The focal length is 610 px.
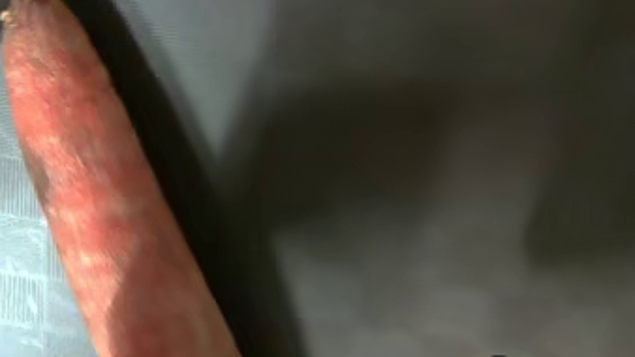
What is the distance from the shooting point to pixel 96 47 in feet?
0.330

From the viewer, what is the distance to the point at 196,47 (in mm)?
101

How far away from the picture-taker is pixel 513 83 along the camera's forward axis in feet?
0.343

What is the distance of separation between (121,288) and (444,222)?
0.058m

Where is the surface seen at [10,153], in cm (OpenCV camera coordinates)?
(-5.6, -0.5, 10.8)

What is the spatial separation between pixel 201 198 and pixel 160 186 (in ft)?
0.033

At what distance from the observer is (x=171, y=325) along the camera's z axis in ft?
0.328

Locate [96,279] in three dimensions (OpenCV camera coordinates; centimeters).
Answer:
(-3.5, 1.6, 9.6)

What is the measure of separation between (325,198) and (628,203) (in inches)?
2.15

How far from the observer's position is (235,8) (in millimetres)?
99

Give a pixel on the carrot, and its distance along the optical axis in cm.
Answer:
[117, 250], 9.5 cm

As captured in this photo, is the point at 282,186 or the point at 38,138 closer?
the point at 38,138

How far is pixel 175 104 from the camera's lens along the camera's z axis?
0.344ft

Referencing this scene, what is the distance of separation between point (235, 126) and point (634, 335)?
8.8 centimetres

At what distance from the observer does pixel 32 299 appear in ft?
0.394

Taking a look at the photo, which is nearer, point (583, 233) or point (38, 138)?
point (38, 138)

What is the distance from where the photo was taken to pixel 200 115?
0.346ft
